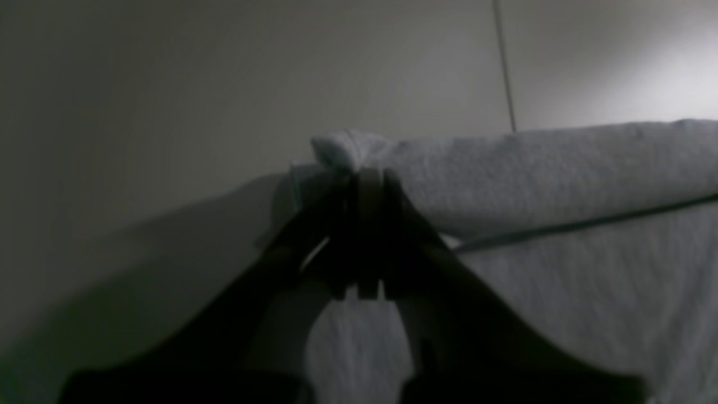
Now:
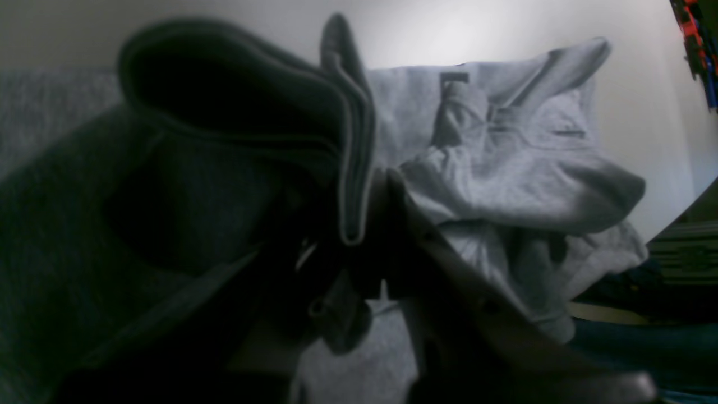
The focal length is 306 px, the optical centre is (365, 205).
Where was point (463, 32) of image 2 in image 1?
out of view
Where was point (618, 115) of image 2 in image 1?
out of view
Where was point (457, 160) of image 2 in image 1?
out of view
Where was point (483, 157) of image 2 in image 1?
out of view
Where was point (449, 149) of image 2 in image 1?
out of view
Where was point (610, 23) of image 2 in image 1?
out of view
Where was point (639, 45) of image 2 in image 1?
out of view
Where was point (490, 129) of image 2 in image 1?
out of view
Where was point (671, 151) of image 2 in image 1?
out of view
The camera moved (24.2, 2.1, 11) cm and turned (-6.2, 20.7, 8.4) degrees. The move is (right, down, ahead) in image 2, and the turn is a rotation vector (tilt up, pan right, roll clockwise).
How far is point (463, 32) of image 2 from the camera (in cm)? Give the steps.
Same point in image 1: out of view, so can't triangulate
Estimated depth ≈ 24.0 cm
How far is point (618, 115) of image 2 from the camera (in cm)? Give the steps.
Same point in image 1: out of view, so can't triangulate
Estimated depth ≈ 35.5 cm
